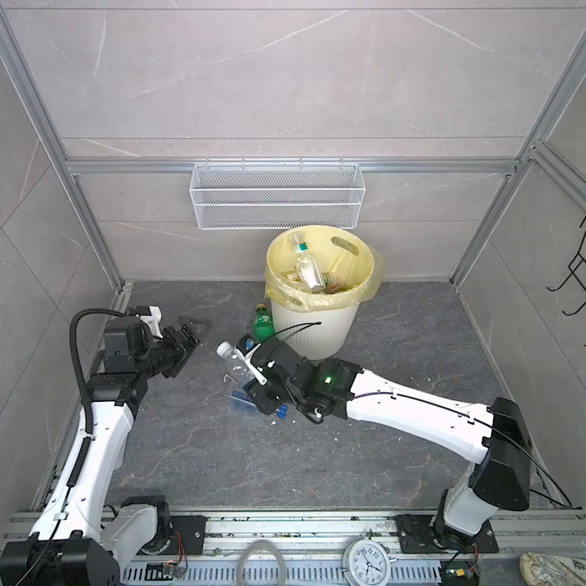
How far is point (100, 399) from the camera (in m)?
0.52
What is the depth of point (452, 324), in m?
1.12
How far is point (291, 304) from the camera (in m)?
0.82
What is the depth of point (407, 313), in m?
1.16
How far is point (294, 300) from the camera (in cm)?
80.6
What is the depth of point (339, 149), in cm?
92.2
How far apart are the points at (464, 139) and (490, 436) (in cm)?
78.1
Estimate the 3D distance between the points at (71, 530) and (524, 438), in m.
0.56
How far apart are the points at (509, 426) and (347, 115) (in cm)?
73.4
